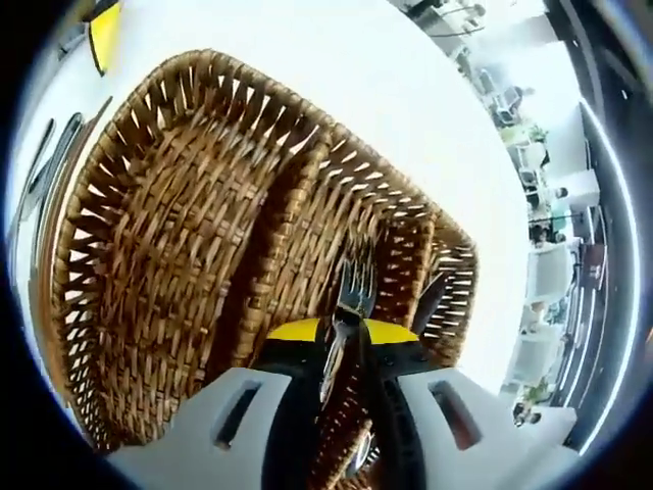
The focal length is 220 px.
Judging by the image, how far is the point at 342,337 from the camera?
0.124 metres

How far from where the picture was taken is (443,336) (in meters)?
0.154

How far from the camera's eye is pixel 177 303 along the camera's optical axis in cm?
8.2

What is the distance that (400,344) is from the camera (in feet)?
0.270

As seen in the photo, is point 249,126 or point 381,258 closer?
point 249,126

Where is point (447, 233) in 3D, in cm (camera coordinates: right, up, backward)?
(8.5, -0.2, -15.3)

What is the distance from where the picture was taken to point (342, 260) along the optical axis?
0.136 meters

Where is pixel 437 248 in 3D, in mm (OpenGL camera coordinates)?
(87, -16, -176)

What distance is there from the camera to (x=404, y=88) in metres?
0.208

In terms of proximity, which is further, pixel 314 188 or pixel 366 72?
pixel 366 72

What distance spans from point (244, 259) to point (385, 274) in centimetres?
8.8

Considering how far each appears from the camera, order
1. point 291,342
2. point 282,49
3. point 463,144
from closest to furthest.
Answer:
point 291,342 < point 282,49 < point 463,144

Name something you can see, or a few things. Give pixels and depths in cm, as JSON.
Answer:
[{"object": "spoon", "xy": [429, 301], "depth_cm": 15.9}, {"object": "fork", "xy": [352, 296], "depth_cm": 12.6}]

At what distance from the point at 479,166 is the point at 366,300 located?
321mm

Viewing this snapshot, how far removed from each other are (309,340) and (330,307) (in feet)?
0.141

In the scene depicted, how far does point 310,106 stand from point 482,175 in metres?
0.342

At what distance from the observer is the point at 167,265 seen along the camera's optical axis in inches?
3.23

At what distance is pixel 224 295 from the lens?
9.6 centimetres
